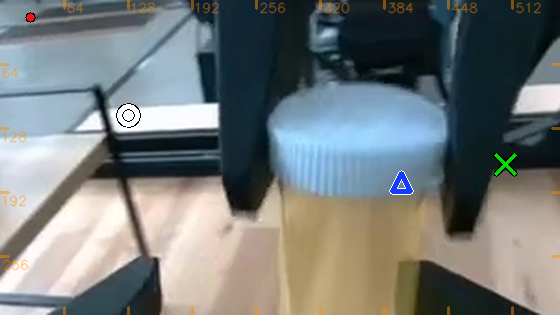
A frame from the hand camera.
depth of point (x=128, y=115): 0.777 meters
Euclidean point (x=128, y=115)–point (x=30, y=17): 4.446 meters
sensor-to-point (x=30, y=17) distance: 4.704 meters
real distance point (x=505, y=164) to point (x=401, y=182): 0.473 meters
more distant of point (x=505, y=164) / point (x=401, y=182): point (x=505, y=164)
